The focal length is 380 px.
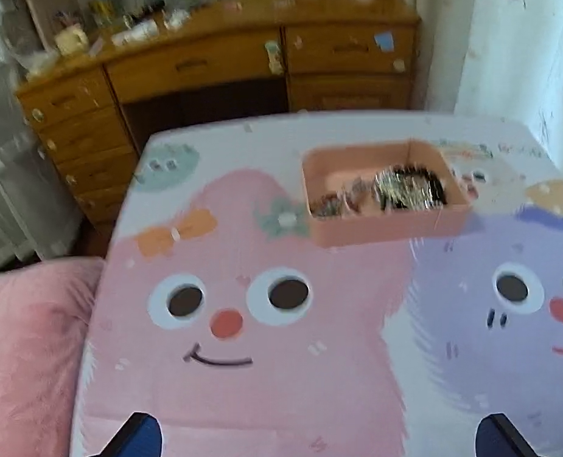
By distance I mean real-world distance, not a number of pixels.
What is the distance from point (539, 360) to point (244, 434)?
29.9cm

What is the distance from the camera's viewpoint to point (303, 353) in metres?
0.334

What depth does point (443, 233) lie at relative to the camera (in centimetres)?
40.3

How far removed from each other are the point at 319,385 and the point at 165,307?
18.7 cm

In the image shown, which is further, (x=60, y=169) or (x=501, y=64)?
(x=60, y=169)

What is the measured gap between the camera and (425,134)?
551 mm

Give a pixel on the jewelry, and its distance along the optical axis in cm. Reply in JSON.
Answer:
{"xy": [381, 191], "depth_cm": 44.1}

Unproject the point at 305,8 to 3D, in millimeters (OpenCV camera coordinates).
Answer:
(48, -615, 902)

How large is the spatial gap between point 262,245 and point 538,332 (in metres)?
0.321

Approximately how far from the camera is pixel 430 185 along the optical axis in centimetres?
44.8

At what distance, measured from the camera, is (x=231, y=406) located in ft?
1.006

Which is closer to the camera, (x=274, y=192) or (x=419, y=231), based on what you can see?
(x=419, y=231)

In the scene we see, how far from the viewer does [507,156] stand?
0.507 metres

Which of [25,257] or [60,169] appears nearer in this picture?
[60,169]

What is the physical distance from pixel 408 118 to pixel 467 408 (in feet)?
1.534

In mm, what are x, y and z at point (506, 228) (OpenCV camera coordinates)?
(277, -13, 409)

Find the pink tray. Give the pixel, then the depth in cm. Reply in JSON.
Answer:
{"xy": [387, 231], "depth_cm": 39.7}

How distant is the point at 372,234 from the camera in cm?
39.9

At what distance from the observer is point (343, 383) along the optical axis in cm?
30.9
